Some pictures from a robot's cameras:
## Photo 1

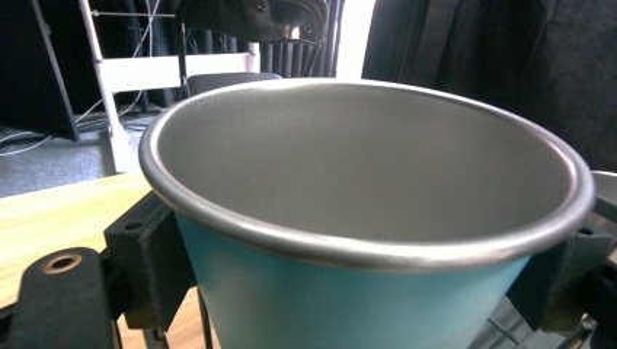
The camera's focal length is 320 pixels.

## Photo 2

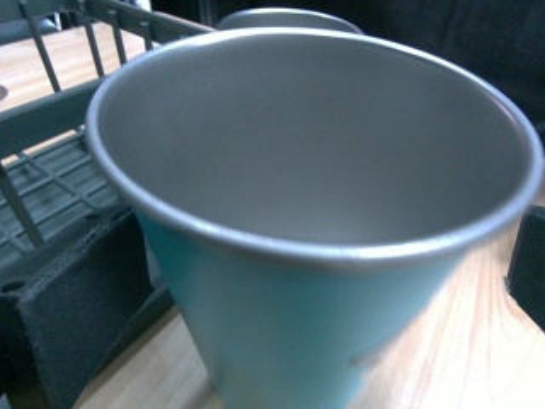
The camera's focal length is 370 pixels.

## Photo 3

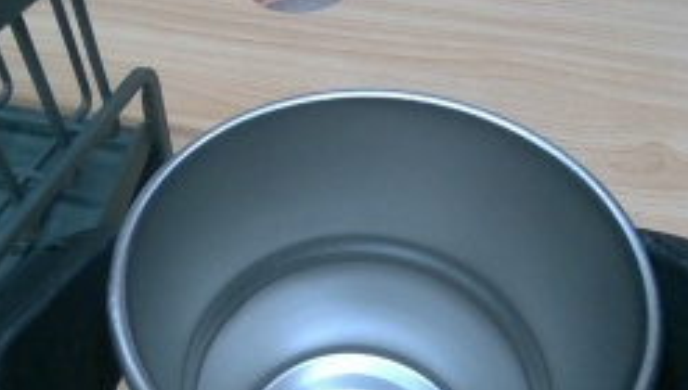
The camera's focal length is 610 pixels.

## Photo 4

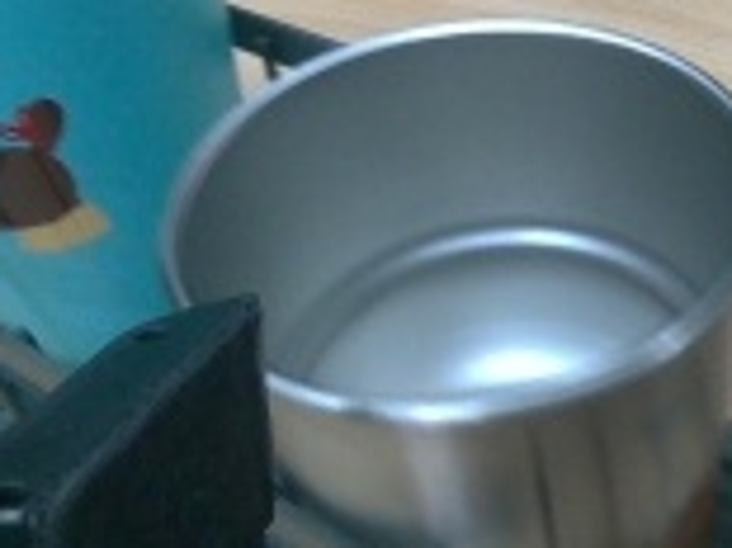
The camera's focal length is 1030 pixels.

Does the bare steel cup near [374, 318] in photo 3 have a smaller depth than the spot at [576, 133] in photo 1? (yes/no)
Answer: yes
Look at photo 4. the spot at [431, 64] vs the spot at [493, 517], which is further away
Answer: the spot at [431, 64]
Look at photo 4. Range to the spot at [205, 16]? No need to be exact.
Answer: about 0.2 m
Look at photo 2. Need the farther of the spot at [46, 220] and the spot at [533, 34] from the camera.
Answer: the spot at [533, 34]
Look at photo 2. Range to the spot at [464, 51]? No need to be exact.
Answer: about 1.0 m
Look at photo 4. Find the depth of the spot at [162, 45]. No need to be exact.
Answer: about 0.2 m
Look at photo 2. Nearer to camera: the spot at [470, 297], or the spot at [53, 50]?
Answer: the spot at [470, 297]
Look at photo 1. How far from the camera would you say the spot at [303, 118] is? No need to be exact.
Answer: about 0.1 m
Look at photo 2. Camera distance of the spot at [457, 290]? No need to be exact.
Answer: about 0.2 m
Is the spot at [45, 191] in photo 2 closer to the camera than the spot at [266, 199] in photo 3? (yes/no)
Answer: no
